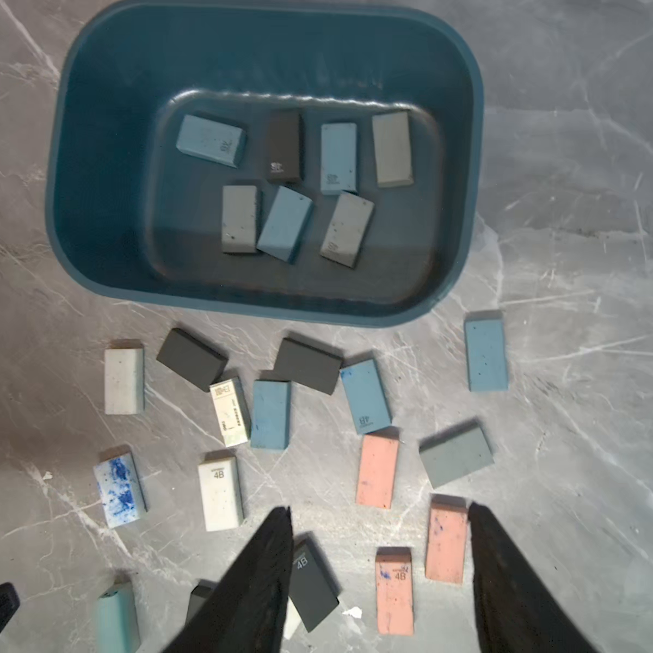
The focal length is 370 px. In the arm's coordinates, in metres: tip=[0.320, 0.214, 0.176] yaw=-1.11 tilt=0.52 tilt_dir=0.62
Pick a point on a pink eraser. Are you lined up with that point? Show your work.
Pink eraser: pixel (379, 447)
Spot straight below the gripper: (405, 409)
Gap right in the image ≈ -0.018 m
Gap up in the image ≈ -0.022 m
Image right, in the arm's axes = (cos(yaw), sin(yaw)) = (cos(-1.11), sin(-1.11)) = (0.445, -0.896)
Image up, in the arm's axes = (-sin(yaw), cos(yaw)) = (0.896, 0.445)
Move = gap right × image right + gap up × image up = -0.018 × (0.445, -0.896) + (-0.022) × (0.896, 0.445) = (-0.028, 0.006) m
Target = tip + move = (0.320, 0.214) + (-0.028, 0.006) = (0.292, 0.220) m
Distance to move = √((-0.028)² + 0.006²) = 0.029 m
Lined up (within 0.02 m)? 0.029 ≥ 0.02, so no
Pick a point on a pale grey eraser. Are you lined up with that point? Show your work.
Pale grey eraser: pixel (350, 219)
Spot straight below the gripper: (405, 409)
Gap right in the image ≈ -0.037 m
Gap up in the image ≈ 0.122 m
Image right, in the arm's axes = (cos(yaw), sin(yaw)) = (cos(-1.11), sin(-1.11)) = (0.445, -0.896)
Image up, in the arm's axes = (-sin(yaw), cos(yaw)) = (0.896, 0.445)
Move = gap right × image right + gap up × image up = -0.037 × (0.445, -0.896) + 0.122 × (0.896, 0.445) = (0.093, 0.087) m
Target = tip + move = (0.320, 0.214) + (0.093, 0.087) = (0.413, 0.301) m
Distance to move = √(0.093² + 0.087²) = 0.127 m
Lined up (within 0.02 m)? 0.127 ≥ 0.02, so no
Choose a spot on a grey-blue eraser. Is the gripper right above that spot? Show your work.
Grey-blue eraser: pixel (361, 382)
Spot straight below the gripper: (405, 409)
Gap right in the image ≈ -0.030 m
Gap up in the image ≈ 0.018 m
Image right, in the arm's axes = (cos(yaw), sin(yaw)) = (cos(-1.11), sin(-1.11)) = (0.445, -0.896)
Image up, in the arm's axes = (-sin(yaw), cos(yaw)) = (0.896, 0.445)
Move = gap right × image right + gap up × image up = -0.030 × (0.445, -0.896) + 0.018 × (0.896, 0.445) = (0.003, 0.035) m
Target = tip + move = (0.320, 0.214) + (0.003, 0.035) = (0.323, 0.249) m
Distance to move = √(0.003² + 0.035²) = 0.035 m
Lined up (within 0.02 m)? 0.035 ≥ 0.02, so no
